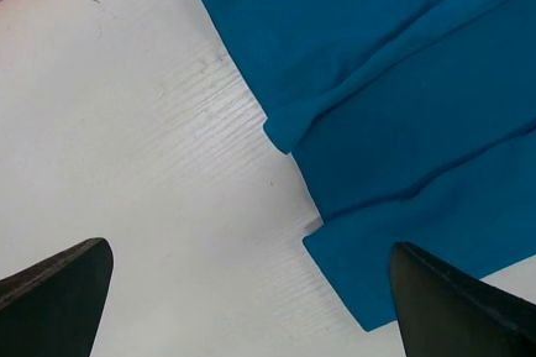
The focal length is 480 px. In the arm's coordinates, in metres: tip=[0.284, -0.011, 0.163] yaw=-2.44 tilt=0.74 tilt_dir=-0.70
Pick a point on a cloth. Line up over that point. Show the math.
Cloth: at (429, 42)
Where the gripper would land: (295, 186)
Error right in the image: about 0.073 m
Error up in the image: about 0.083 m
Image right, in the arm's axes = (cos(yaw), sin(yaw)) = (cos(-2.44), sin(-2.44)) = (-0.764, -0.645)
Image up, in the arm's axes = (-sin(yaw), cos(yaw)) = (0.645, -0.764)
Move = error right * image right + error up * image up = 0.073 * (-0.764, -0.645) + 0.083 * (0.645, -0.764) = (-0.002, -0.110) m
Goal = tip + move = (0.284, -0.011) + (-0.002, -0.110) = (0.282, -0.121) m
Length of the move = sqrt((-0.002)^2 + (-0.110)^2) = 0.110 m
Lined up before the move (within 0.02 m)? 0.110 >= 0.02, so no
